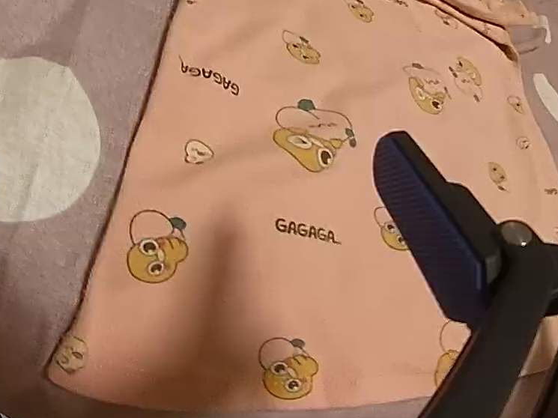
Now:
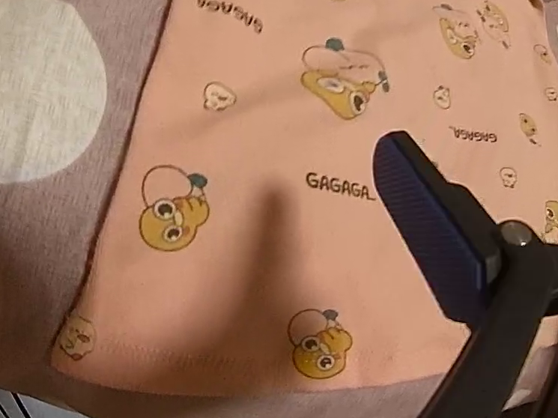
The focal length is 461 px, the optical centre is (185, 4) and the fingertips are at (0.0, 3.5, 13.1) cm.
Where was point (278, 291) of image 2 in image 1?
[249, 321]
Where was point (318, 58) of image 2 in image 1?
[290, 118]
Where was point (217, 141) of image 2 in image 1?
[196, 190]
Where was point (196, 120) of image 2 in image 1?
[178, 171]
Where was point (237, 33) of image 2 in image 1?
[216, 95]
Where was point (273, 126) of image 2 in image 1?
[246, 177]
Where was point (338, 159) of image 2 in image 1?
[306, 207]
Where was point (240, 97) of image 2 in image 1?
[217, 153]
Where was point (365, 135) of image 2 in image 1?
[332, 186]
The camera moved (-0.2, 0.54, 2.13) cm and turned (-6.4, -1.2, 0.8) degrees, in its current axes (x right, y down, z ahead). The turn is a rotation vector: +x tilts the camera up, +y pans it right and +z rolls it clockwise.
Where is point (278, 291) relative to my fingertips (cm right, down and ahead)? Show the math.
Same point in image 1: (249, 321)
Lens distortion: too large to triangulate
Depth by eye ≈ 11.6 cm
Right of the camera ≈ 2.8 cm
Down from the camera ≈ 8.5 cm
From the fingertips = (right, down, depth) − fingertips = (2.8, 8.5, 11.6) − (0.0, 3.5, 13.1) = (2.8, 5.0, -1.5) cm
Would closing now pinch that exact spot? no
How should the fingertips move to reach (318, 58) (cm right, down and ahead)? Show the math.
Same point in image 1: (290, 118)
Lens distortion: small
With the camera's turn undone = (290, 118) rotated by (6.4, 1.2, -0.8) degrees = (299, 64)
Disparity in x = 299 − 318 = -19 px
Pixels from centre = 299 − 185 = 114 px
Depth = (focal length × move right − pixels from centre × move ahead) / disparity = (461 × (-0.2) − 114 × 2.13) / (-19) = (-92.2 − 242.82) / (-19) = -335.02 / (-19) = 17.6 cm
Right of the camera = (x − centre x) × depth / focal length = (318 − 185) × 17.6 / 461 = 5.1 cm
Down from the camera = (y − centre y) × depth / focal length = (58 − 4) × 17.6 / 461 = 2.1 cm
From the fingertips = (right, down, depth) − fingertips = (5.1, 2.1, 17.6) − (0.0, 3.5, 13.1) = (5.1, -1.4, 4.5) cm
Would closing now pinch that exact spot? no
